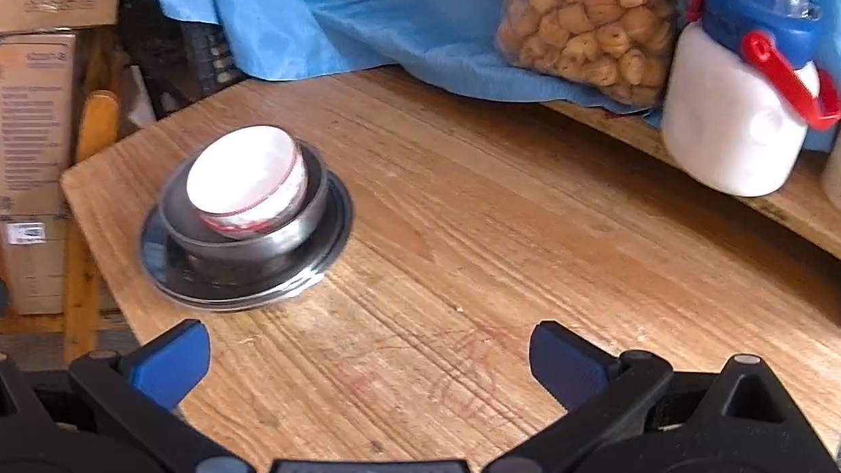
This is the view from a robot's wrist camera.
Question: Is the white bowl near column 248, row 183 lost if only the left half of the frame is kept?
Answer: no

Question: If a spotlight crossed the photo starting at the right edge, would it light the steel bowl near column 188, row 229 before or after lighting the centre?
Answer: after

